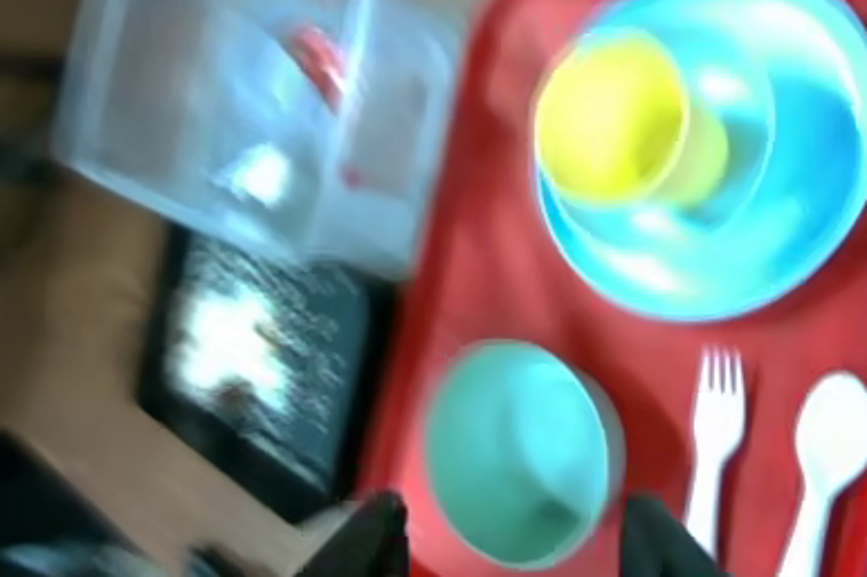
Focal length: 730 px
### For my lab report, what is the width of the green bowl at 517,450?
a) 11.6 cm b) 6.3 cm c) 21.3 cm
a

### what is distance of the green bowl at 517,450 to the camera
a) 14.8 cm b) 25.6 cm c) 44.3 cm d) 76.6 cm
c

